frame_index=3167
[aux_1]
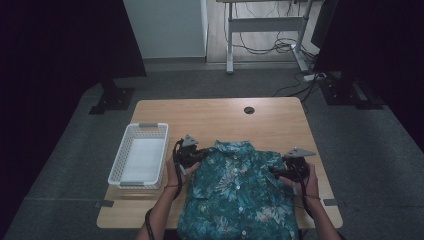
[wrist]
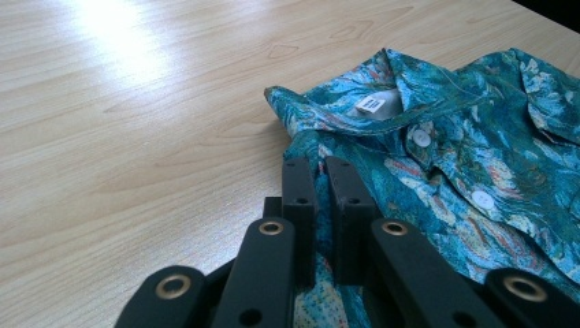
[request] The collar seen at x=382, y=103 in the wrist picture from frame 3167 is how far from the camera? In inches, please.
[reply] About 7.9 in
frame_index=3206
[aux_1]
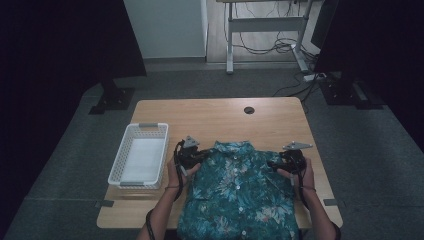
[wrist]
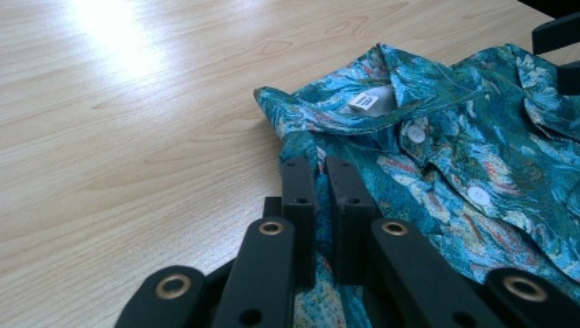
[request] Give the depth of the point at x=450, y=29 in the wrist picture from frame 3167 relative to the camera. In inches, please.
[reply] About 12.3 in
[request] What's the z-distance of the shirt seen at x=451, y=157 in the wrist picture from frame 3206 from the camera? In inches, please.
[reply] About 7.2 in
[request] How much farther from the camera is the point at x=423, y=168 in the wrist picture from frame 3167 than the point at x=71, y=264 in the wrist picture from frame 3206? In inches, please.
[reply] 2.1 in
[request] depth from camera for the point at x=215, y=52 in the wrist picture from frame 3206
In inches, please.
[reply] About 9.1 in
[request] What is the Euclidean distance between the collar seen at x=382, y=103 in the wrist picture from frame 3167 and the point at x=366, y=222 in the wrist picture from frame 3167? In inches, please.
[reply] About 5.6 in
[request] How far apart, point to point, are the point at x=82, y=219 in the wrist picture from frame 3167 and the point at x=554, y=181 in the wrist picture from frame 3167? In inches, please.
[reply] About 11.1 in
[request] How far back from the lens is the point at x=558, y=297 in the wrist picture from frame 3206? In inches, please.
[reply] About 2.1 in
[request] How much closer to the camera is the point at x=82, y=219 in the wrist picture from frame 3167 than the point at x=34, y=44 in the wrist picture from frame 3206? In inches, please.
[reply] 2.6 in
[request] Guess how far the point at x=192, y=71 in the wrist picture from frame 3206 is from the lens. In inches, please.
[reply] About 8.4 in
